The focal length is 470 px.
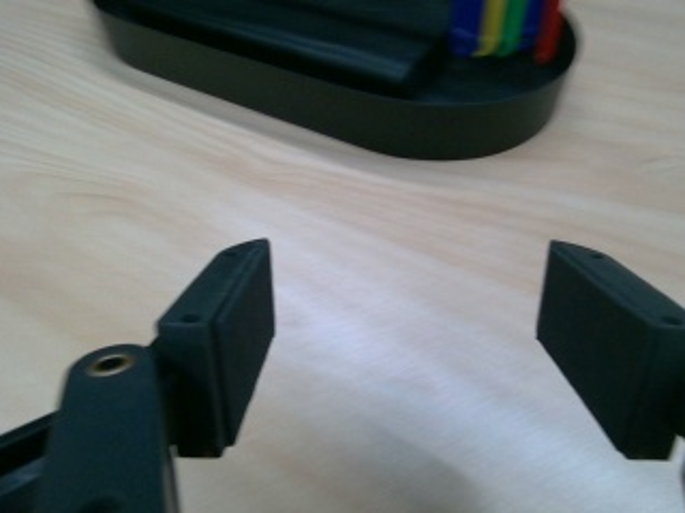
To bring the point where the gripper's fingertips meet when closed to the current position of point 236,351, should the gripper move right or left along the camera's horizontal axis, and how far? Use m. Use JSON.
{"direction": "left", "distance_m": 0.033}

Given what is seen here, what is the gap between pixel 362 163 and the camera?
0.21 meters

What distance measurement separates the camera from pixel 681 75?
0.26m

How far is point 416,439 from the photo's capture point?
13.4cm

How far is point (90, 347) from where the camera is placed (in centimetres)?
15.6

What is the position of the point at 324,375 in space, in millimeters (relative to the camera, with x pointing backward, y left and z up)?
(-148, 5, -38)

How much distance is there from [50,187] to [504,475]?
0.21m

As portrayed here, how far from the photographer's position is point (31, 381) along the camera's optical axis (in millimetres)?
149

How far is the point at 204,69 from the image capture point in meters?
0.24

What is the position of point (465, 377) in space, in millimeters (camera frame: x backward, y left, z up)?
(-145, -39, -38)

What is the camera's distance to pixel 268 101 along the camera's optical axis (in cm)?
23.0

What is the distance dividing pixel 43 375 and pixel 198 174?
100mm

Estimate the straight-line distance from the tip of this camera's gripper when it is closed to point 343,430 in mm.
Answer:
51

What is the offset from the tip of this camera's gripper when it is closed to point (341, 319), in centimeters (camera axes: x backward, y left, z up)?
(-4.9, 1.6, -1.3)

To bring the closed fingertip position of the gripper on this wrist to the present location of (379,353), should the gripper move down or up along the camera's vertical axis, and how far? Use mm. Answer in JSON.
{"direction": "down", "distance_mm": 23}

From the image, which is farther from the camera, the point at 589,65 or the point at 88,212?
the point at 589,65

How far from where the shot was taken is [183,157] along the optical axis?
0.720 ft

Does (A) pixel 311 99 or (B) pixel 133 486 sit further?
(A) pixel 311 99

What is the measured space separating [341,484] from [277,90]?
173 mm

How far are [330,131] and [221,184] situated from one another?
57 mm

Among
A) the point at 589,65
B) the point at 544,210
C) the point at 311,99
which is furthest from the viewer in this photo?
the point at 589,65

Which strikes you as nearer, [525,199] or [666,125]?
[525,199]

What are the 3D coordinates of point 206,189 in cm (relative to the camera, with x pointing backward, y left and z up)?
(-20.5, 5.8, 2.9)

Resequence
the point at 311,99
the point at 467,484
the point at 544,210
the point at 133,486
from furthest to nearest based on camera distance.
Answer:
the point at 311,99 → the point at 544,210 → the point at 467,484 → the point at 133,486

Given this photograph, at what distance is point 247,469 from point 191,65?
0.654 ft

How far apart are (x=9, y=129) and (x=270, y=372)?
0.19 m

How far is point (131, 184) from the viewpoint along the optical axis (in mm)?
208
